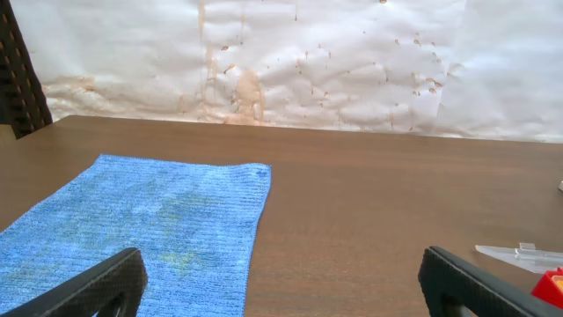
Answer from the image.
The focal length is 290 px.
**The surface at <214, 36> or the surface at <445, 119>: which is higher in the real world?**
The surface at <214, 36>

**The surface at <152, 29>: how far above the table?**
18.7 centimetres

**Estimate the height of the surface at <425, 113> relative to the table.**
4.8 centimetres

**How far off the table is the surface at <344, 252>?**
0.0 centimetres

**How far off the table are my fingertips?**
17.0 centimetres

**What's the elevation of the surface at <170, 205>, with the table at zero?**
0.0 centimetres

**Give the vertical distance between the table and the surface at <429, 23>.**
21.6 centimetres

